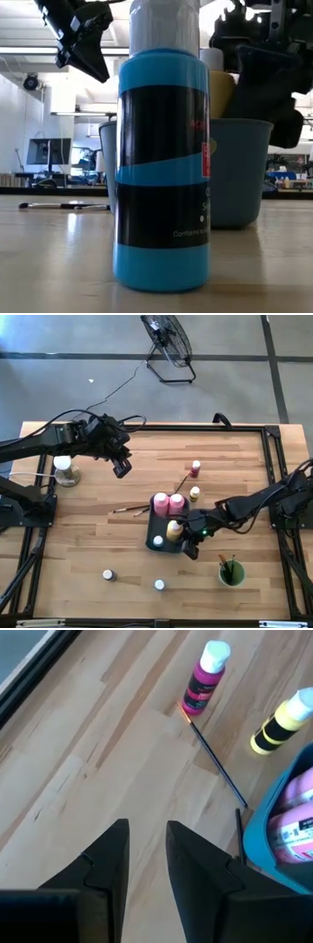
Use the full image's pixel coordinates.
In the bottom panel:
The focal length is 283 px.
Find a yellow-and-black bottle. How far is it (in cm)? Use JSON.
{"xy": [287, 721], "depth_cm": 29.5}
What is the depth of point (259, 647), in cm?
42.1
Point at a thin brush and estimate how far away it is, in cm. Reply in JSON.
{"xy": [217, 765], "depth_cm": 35.5}
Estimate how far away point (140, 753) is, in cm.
35.9
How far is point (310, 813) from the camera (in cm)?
22.5
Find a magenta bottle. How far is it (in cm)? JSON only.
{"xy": [204, 678], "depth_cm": 31.5}
